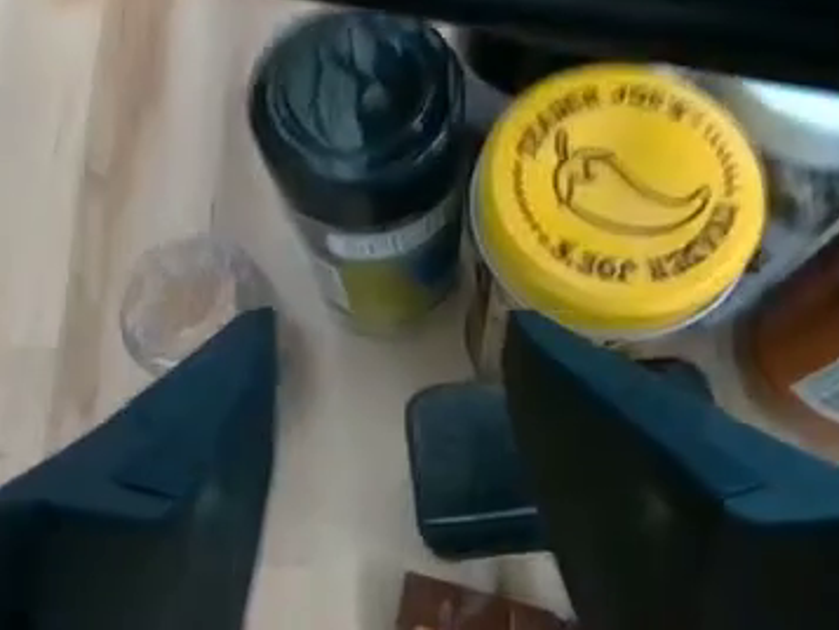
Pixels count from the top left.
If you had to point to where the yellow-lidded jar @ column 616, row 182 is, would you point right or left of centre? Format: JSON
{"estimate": "right"}
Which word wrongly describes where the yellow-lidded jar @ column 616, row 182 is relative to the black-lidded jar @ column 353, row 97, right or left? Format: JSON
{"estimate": "left"}
